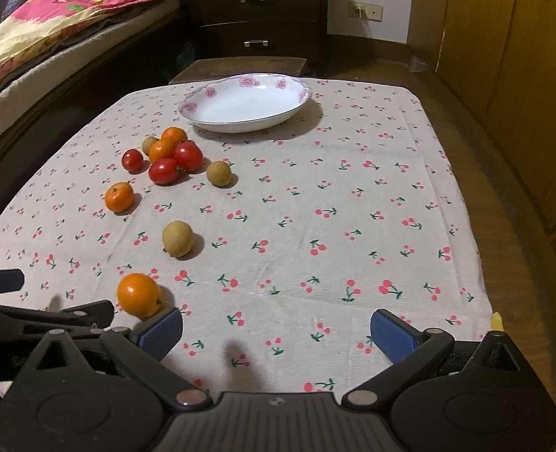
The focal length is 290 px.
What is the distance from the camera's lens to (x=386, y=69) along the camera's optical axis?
1218 mm

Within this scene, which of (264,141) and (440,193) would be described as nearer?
(440,193)

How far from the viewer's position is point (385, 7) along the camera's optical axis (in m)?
1.092

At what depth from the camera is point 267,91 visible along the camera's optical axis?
43.1 cm

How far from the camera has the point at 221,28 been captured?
952 mm

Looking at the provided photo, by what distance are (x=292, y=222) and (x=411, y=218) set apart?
111 millimetres

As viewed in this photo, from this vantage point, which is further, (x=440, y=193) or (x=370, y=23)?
(x=370, y=23)

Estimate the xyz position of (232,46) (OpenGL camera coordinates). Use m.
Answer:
(-0.184, 0.733, -1.014)

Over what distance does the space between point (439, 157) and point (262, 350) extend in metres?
0.298

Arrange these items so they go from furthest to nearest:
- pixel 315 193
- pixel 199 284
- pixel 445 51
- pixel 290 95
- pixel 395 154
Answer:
pixel 445 51
pixel 290 95
pixel 395 154
pixel 315 193
pixel 199 284

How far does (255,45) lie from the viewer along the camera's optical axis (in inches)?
39.77

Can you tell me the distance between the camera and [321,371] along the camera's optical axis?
17.0 centimetres

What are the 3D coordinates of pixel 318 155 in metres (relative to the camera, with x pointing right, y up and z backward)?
(0.045, 0.080, -0.323)

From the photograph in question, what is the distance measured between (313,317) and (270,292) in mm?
37

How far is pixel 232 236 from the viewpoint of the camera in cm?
25.0

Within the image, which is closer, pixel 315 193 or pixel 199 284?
pixel 199 284

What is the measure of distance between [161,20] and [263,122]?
2.748 ft

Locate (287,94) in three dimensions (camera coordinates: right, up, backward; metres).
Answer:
(0.015, 0.201, -0.412)

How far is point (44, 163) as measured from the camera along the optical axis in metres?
0.373

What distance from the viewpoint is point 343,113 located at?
0.391 m

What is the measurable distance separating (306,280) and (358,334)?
0.187ft

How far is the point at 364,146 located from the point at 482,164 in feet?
2.157

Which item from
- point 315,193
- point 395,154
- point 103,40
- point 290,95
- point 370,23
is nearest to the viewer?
point 315,193
